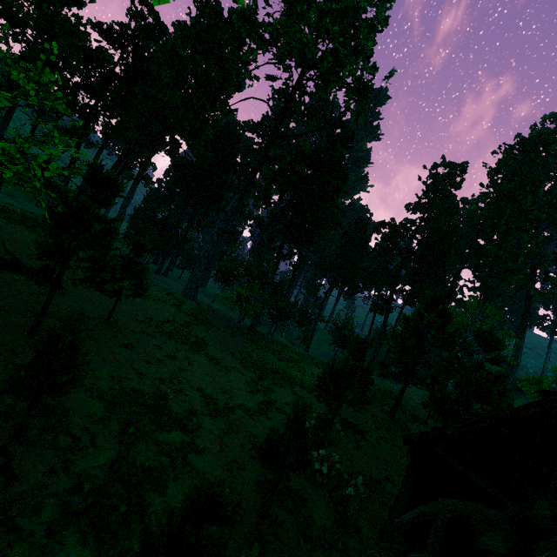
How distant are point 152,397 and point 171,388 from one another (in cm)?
136

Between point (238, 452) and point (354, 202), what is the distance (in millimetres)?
69308

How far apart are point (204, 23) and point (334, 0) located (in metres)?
17.4

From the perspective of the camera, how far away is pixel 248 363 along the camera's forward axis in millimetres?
23172

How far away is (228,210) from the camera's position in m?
34.0

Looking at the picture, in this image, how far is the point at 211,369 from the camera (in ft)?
60.7

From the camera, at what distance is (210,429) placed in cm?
1197

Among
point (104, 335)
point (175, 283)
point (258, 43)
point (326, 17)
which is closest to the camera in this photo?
point (104, 335)

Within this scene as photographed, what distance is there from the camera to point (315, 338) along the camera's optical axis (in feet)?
193

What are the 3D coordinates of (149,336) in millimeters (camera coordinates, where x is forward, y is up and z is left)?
(19703, -4095, 9143)

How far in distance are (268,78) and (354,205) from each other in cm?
3761

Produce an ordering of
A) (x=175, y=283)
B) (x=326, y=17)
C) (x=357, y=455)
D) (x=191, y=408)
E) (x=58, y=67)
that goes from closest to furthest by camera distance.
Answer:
(x=191, y=408)
(x=357, y=455)
(x=58, y=67)
(x=326, y=17)
(x=175, y=283)

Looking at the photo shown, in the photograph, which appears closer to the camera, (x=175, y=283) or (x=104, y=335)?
(x=104, y=335)

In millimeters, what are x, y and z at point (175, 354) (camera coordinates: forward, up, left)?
(18344, -5016, 6793)

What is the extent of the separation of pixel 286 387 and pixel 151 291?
1695 centimetres

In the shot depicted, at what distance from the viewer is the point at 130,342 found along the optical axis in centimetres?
1702

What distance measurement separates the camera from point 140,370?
1439 centimetres

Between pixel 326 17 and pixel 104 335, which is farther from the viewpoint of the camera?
pixel 326 17

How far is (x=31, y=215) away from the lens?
27516 mm

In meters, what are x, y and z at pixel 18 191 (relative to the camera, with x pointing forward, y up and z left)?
(44.72, 13.90, 41.71)

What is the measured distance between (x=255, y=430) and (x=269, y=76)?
37.5 metres

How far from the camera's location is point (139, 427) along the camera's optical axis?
10.1 meters

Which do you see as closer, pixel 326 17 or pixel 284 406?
pixel 284 406
